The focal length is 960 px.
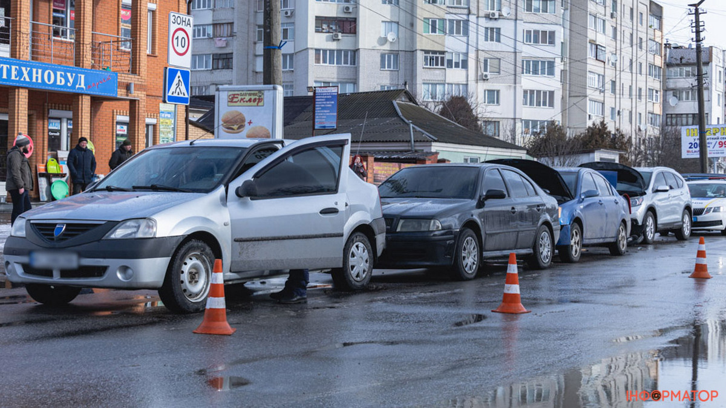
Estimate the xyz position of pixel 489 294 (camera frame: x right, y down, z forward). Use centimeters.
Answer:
(143, 103, 1091)

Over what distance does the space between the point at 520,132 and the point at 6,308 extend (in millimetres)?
69776

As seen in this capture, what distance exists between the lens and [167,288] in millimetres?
8695

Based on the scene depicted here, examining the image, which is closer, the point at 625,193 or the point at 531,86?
the point at 625,193

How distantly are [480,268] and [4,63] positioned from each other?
1742 centimetres

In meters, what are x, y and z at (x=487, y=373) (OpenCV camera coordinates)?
(0.81, 1.11, 6.29)

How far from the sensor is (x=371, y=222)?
36.1 feet

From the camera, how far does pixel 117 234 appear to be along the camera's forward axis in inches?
334

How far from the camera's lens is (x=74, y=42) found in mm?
29422

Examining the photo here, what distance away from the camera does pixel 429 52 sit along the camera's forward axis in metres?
73.6

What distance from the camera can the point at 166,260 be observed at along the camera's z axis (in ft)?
28.1

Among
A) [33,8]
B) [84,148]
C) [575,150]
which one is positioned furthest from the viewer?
[575,150]

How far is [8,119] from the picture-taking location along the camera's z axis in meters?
27.5

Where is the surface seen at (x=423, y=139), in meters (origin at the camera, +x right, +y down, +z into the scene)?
(2.90, -3.09, 46.44)

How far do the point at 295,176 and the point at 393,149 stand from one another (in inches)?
1470

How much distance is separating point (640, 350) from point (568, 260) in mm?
8712

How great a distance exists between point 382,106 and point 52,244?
150ft

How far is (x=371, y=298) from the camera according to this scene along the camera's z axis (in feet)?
34.1

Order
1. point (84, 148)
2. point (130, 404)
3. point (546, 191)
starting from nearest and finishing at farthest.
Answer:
point (130, 404)
point (546, 191)
point (84, 148)

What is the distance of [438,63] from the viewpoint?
243ft

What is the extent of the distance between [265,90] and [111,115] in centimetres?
1563

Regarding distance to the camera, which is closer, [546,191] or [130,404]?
[130,404]

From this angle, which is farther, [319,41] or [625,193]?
[319,41]
